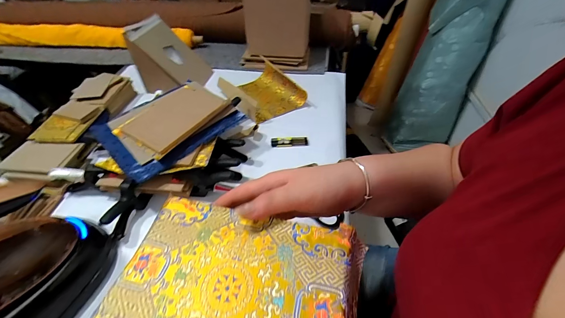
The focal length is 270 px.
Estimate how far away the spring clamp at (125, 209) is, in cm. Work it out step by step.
Endpoints: (145, 193), (113, 239)
Actual span ≈ 9.3 cm
Apparent span = √((145 − 113)² + (239 − 193)²) = 56 px
Depth = focal length × actual span / apparent span = 270 × 9.3 / 56 = 44.8 cm
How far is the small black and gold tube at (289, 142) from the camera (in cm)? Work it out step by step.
Endpoints: (270, 142), (308, 141)
Actual span ≈ 8.5 cm
Apparent span = √((308 − 270)² + (142 − 141)²) = 38 px
Depth = focal length × actual span / apparent span = 270 × 8.5 / 38 = 60.4 cm
